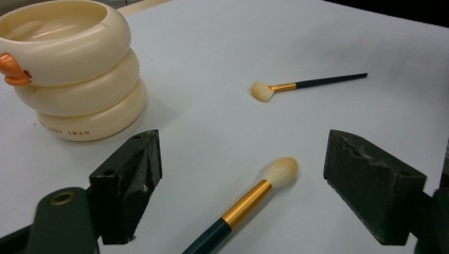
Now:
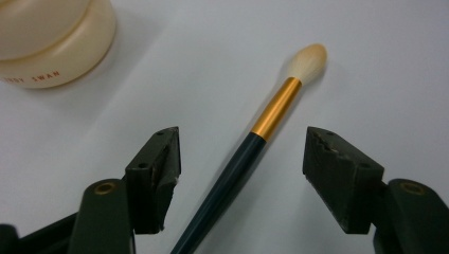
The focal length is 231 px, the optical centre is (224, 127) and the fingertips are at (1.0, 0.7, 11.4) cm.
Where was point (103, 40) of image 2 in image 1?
[130, 116]
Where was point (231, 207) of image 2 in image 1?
out of view
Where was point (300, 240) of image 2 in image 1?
out of view
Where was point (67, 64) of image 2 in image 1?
[97, 127]
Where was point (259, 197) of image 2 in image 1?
out of view
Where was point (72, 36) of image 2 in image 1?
[110, 110]
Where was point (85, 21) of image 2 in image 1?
[122, 102]
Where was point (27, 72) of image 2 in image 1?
[66, 127]
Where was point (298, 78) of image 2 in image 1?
[269, 182]
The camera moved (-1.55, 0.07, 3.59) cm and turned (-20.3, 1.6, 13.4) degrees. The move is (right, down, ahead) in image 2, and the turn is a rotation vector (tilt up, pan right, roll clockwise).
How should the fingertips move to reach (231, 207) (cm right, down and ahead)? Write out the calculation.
Match in image 1: out of view, so can't triangulate
Estimated depth ≈ 13.3 cm
Right of the camera = (x - centre x) × depth / focal length = (231 - 224) × 13.3 / 231 = 0.4 cm
Down from the camera = (y - centre y) × depth / focal length = (207 - 127) × 13.3 / 231 = 4.6 cm
Offset = (right, down, depth) - fingertips = (0.4, 4.6, 13.3) - (1.0, 0.7, 11.4) = (-0.6, 3.9, 1.9) cm
Between the fingers? no
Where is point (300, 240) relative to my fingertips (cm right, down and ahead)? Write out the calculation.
Match in image 1: out of view, so can't triangulate
Estimated depth ≈ 12.4 cm
Right of the camera = (x - centre x) × depth / focal length = (300 - 224) × 12.4 / 231 = 4.1 cm
Down from the camera = (y - centre y) × depth / focal length = (240 - 127) × 12.4 / 231 = 6.1 cm
Offset = (right, down, depth) - fingertips = (4.1, 6.1, 12.4) - (1.0, 0.7, 11.4) = (3.1, 5.4, 1.0) cm
Between the fingers? no
